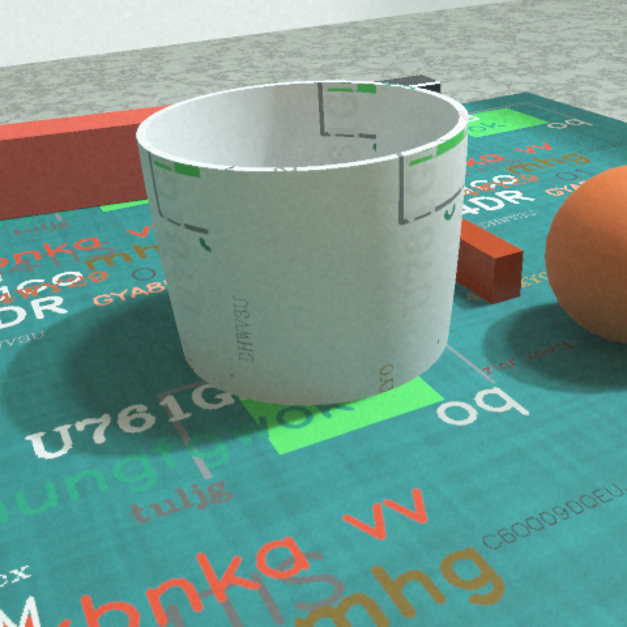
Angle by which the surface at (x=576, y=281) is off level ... 89°
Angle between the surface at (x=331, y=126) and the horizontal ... 88°
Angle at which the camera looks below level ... 28°
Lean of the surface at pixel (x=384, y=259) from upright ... 3°
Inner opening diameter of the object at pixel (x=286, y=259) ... 11.1 cm
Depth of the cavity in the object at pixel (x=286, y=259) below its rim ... 8.2 cm
